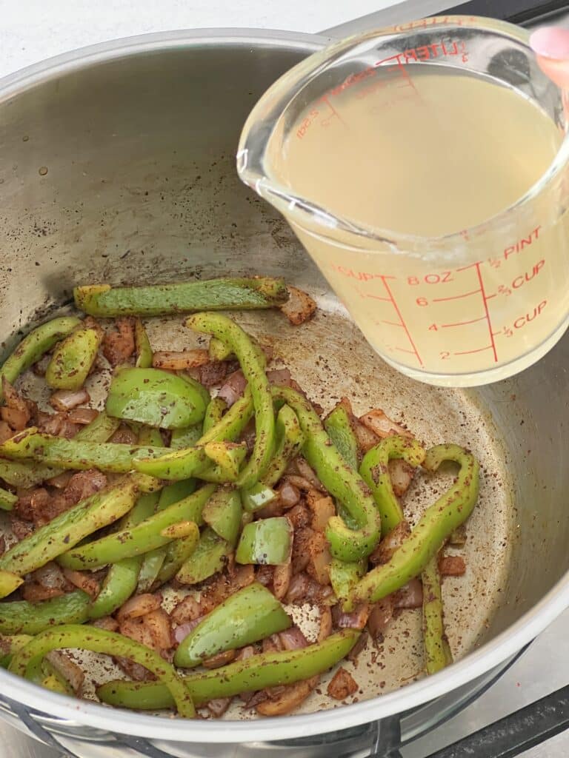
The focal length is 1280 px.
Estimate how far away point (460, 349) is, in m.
0.367
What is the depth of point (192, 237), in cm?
57.1
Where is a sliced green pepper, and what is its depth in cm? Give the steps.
Position in the image: (235, 674)
Opposite edges: (104, 702), (356, 640)
Apparent size = sqrt((356 - 104)^2 + (702 - 640)^2) = 260 px
Physical size: about 9.0 cm
Distance from the camera = focal length * physical size / apparent size = 1280 * 9.0 / 260 = 44.3 cm
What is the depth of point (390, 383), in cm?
55.3
